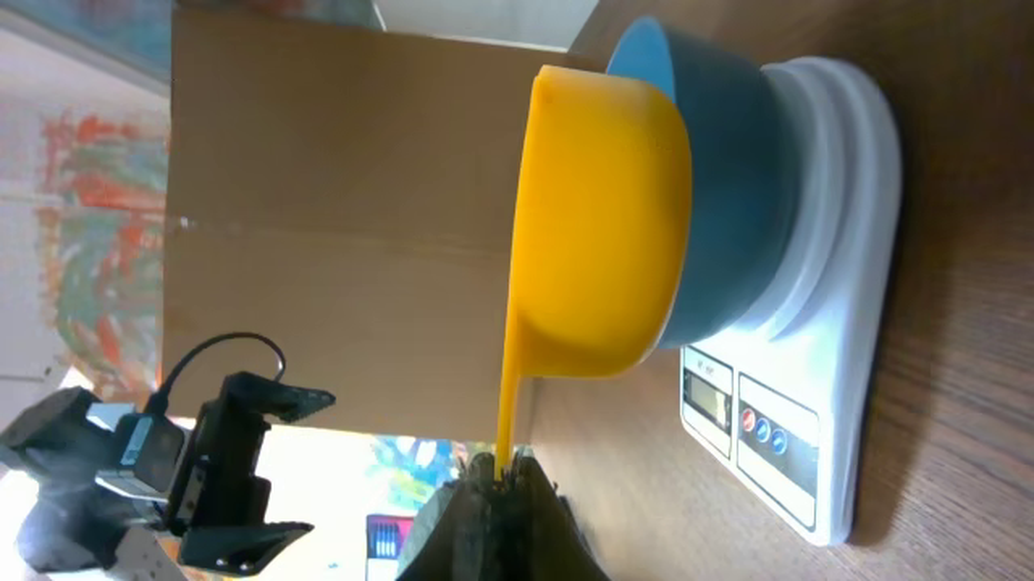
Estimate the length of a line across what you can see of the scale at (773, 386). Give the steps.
Physical span ≈ 21.7 cm
Edge pixels: (758, 496), (823, 59)
Span in pixels = √((823 − 758)² + (496 − 59)²) = 442 px
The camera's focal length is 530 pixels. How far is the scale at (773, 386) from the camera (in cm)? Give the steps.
Distance = focal length × physical span / span in pixels = 530 × 21.7 / 442 = 26.0 cm
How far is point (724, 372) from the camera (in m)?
0.305
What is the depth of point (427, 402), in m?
1.099
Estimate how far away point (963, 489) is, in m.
0.181
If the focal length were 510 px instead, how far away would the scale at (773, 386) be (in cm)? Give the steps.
Distance = focal length × physical span / span in pixels = 510 × 21.7 / 442 = 25.0 cm
